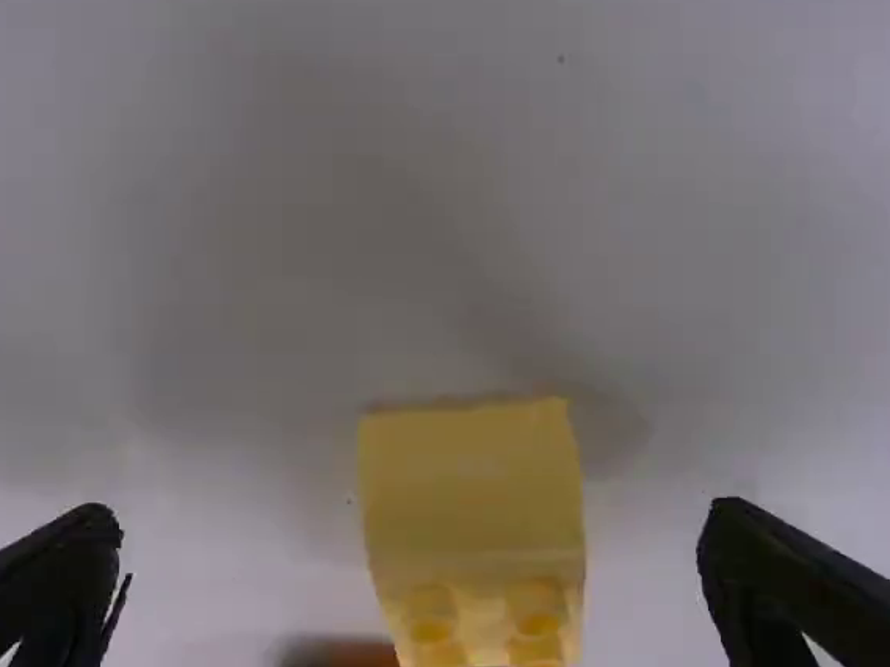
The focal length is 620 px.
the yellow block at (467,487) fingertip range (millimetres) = 13
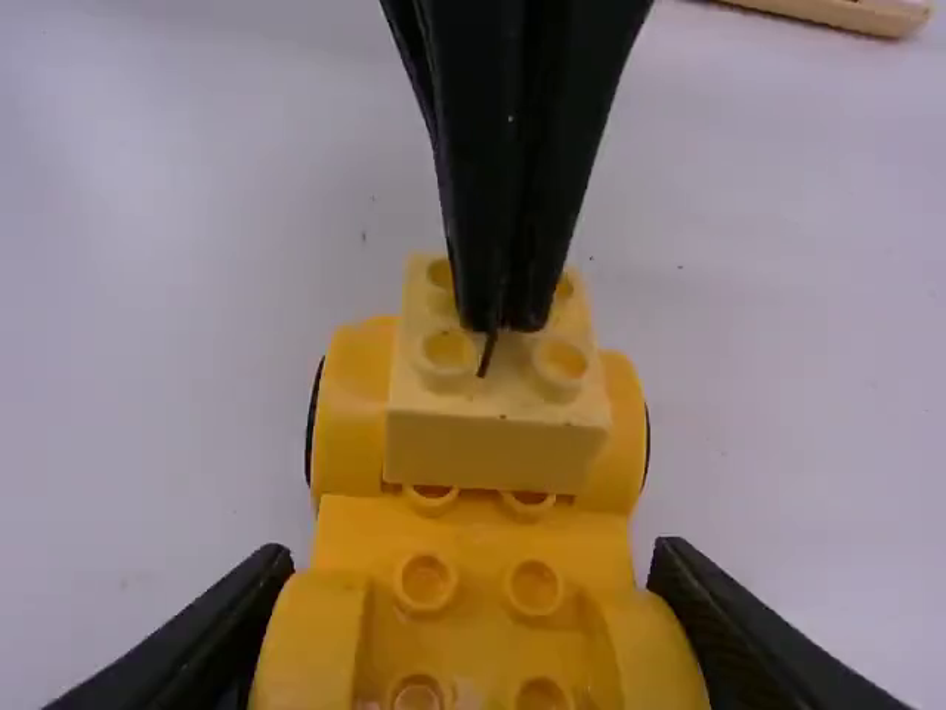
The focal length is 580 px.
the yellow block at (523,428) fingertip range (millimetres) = 28
